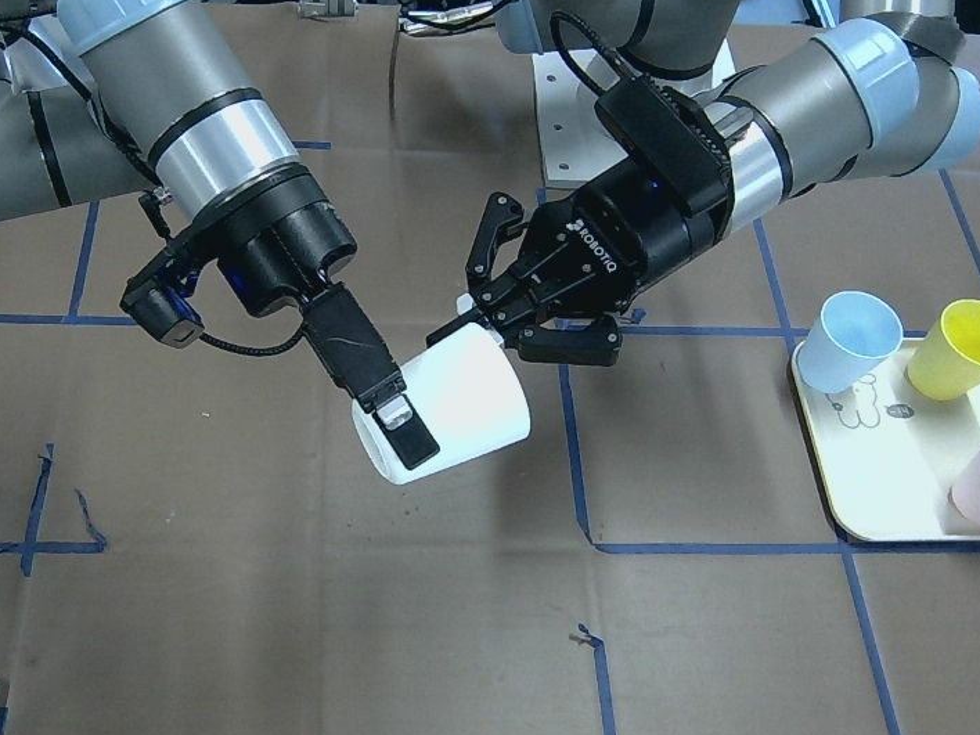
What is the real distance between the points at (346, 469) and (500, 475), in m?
0.143
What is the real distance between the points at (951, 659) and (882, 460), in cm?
19.0
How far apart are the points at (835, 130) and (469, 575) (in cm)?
45.9
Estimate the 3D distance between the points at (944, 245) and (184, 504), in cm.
85.7
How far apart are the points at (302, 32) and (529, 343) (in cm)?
76.0
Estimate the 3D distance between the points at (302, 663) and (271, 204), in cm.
42.5
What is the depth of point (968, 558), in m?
0.873
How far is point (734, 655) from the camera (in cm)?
82.5
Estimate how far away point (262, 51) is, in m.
1.164
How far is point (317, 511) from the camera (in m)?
0.867
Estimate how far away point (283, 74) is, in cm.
114.8
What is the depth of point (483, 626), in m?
0.828
